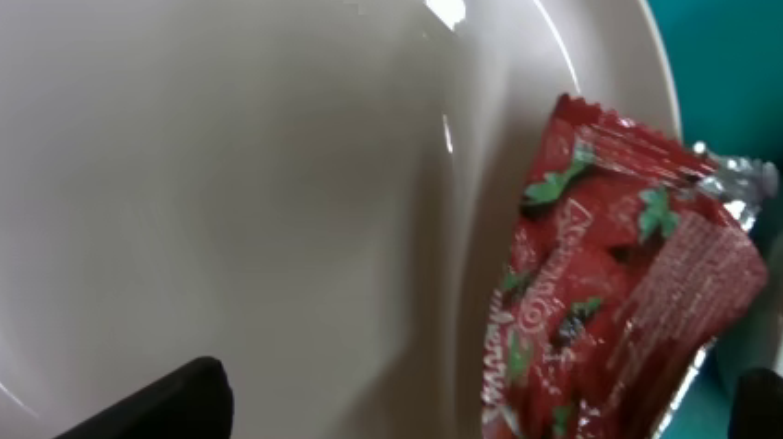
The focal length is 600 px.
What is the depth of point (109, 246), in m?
0.140
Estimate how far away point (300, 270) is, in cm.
14.8
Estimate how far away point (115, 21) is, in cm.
13.0
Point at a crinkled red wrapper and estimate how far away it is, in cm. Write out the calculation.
Pixel: (636, 268)
Edge pixels: (494, 294), (692, 353)
Apparent size = √((692 - 494)² + (353 - 294)²) = 207 px
Physical size ≈ 4.1 cm
Depth = focal length · physical size / apparent size = 600 · 4.1 / 207 = 11.9 cm
